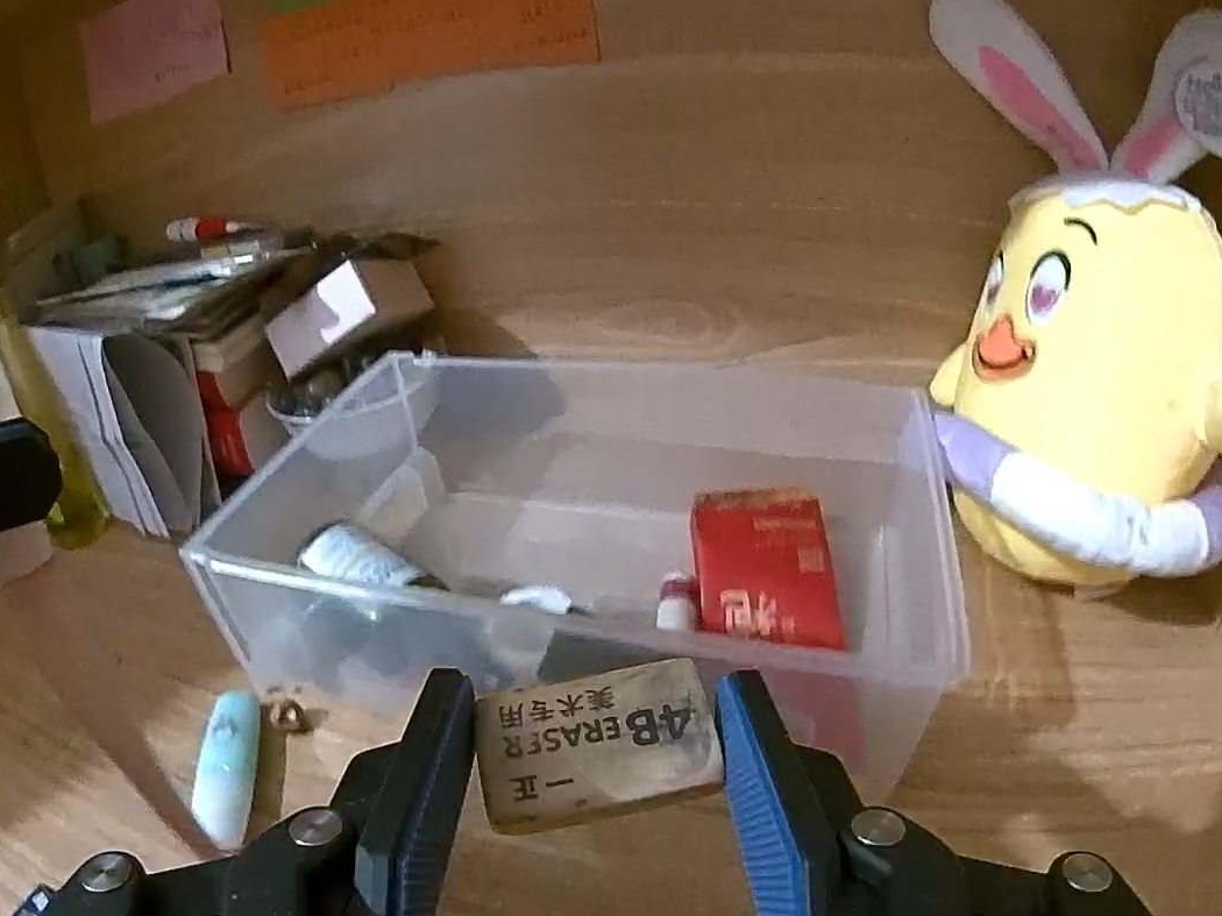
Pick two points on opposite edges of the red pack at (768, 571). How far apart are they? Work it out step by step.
True size ≈ 5.5 cm
Opposite edges: (698, 578), (833, 565)
Size in pixels = sqrt((833 - 698)^2 + (578 - 565)^2) = 136 px
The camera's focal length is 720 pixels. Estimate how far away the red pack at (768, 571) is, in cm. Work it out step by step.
Depth = focal length * true size / size in pixels = 720 * 5.5 / 136 = 29.1 cm
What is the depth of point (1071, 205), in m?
0.217
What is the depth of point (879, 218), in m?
0.330
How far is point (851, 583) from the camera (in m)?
0.298
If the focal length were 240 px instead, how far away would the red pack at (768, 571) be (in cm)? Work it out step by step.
Depth = focal length * true size / size in pixels = 240 * 5.5 / 136 = 9.7 cm
